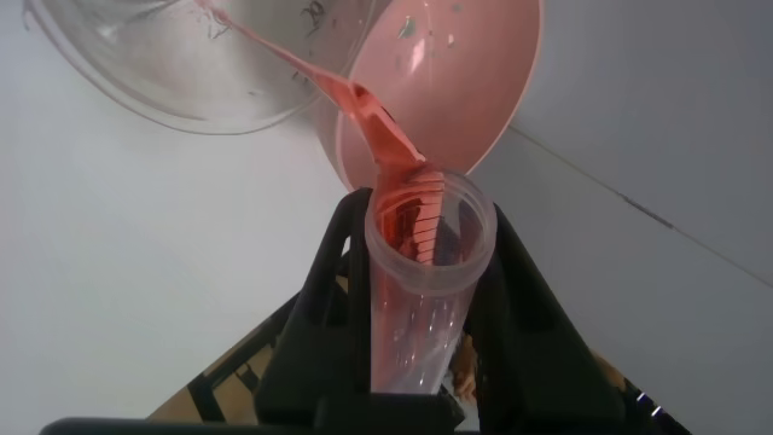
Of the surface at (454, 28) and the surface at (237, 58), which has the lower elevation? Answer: surface at (237, 58)
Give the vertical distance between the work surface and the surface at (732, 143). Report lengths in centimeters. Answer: 18.1
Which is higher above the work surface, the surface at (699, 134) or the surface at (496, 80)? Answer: surface at (699, 134)
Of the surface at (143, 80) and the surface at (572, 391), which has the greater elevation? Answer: surface at (572, 391)
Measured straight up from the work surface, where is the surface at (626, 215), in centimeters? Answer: 15.0
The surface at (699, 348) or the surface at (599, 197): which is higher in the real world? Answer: surface at (699, 348)
